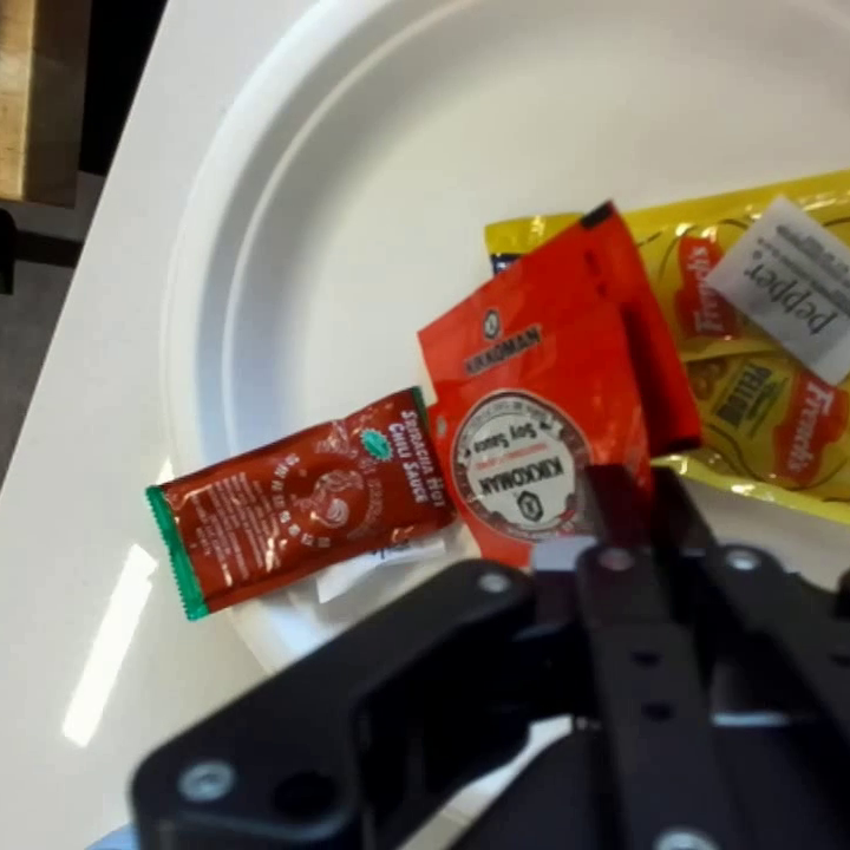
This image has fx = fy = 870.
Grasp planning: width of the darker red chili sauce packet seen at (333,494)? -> 35 mm
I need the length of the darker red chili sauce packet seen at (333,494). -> 75 mm
